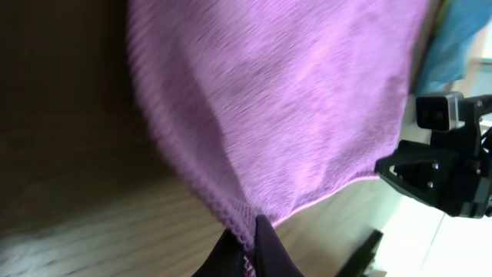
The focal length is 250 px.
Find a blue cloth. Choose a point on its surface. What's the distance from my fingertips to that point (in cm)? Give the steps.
Where the fingertips would meet: at (245, 227), depth ≈ 9.5 cm
Blue cloth: at (467, 18), depth ≈ 34.8 cm
Ahead = object depth − fingertip depth = 34.8 − 9.5 = 25.3 cm
Right of the fingertips ≈ 30.9 cm
Down from the fingertips ≈ -20.3 cm
Straight-line distance = √(ahead² + right² + down²) = √(25.3² + 30.9² + (-20.3)²) = 44.8 cm
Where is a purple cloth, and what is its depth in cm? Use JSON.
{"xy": [270, 77], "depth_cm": 12.1}
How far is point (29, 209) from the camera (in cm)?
6.6
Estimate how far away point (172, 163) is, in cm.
9.6
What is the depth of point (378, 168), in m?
0.26
